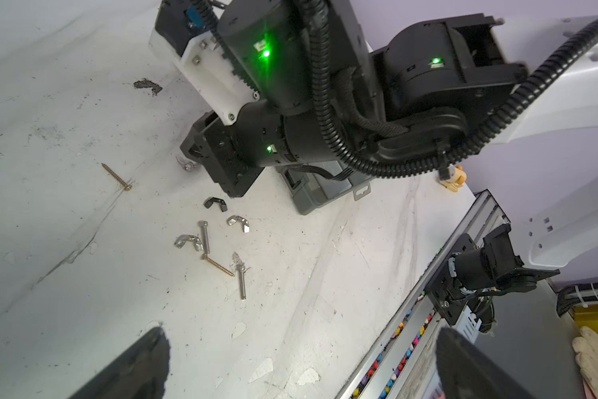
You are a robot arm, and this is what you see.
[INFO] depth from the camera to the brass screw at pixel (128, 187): 295 mm
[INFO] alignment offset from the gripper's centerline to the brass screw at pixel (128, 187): left 191 mm; down 42 mm
